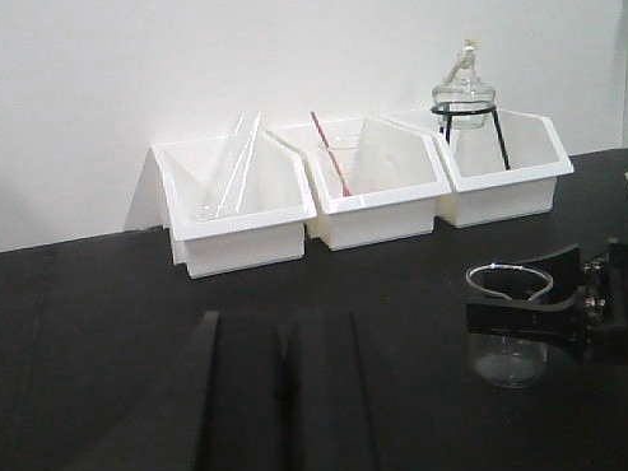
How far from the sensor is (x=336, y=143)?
0.899 metres

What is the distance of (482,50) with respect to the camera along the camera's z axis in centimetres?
93.9

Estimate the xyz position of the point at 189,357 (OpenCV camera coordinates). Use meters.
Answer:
(-0.020, 0.019, 0.099)

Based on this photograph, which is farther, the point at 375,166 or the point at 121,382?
the point at 375,166

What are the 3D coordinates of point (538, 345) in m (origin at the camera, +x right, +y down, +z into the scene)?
(0.154, 0.076, 0.450)

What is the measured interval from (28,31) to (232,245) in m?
0.370

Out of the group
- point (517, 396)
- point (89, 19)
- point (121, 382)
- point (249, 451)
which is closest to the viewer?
point (249, 451)

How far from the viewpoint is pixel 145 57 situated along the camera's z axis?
788mm

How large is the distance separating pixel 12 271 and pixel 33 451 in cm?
36.8

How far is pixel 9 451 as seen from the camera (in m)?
0.424

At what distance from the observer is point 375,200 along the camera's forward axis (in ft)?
2.297

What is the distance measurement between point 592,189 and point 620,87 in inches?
10.64

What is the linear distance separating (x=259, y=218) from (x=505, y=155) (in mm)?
366

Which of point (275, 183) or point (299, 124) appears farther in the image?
point (299, 124)

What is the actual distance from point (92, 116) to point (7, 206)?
15.9 cm

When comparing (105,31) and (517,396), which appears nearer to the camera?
(517,396)

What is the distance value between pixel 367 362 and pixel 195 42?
772 millimetres

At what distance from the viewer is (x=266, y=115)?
86.4 cm

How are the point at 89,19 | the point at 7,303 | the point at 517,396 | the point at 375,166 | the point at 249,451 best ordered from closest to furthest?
the point at 249,451
the point at 517,396
the point at 7,303
the point at 89,19
the point at 375,166

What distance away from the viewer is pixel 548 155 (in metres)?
0.784

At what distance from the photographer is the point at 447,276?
2.093 ft

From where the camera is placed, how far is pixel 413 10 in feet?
2.902

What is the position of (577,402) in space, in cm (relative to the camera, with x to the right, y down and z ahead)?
(17.5, 11.1, 43.8)
